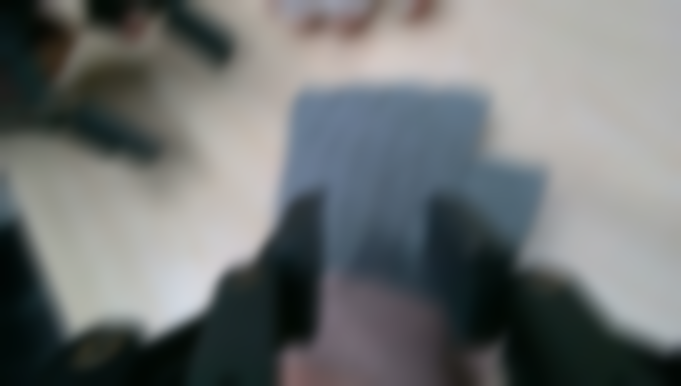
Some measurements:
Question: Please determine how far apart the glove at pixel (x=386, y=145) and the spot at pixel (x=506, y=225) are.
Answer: Looks like 6.3 cm.

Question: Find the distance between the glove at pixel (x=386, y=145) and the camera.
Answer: It's about 16.3 cm away.

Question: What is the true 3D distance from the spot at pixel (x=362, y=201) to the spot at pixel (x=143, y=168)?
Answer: roughly 13.6 cm

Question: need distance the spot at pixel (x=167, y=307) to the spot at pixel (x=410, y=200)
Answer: approx 12.2 cm

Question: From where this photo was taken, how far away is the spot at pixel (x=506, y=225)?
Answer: It's 12.7 cm away.

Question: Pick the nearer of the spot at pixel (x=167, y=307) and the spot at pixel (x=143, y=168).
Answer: That's the spot at pixel (x=167, y=307).

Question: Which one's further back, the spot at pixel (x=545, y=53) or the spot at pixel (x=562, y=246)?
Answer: The spot at pixel (x=545, y=53) is the farther one.

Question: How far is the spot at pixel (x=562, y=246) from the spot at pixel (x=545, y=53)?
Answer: Roughly 10.4 cm.

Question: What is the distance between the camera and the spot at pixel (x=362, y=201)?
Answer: Its depth is about 15.5 cm.

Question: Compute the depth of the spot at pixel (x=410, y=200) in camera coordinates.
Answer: I'd estimate 14.9 cm.

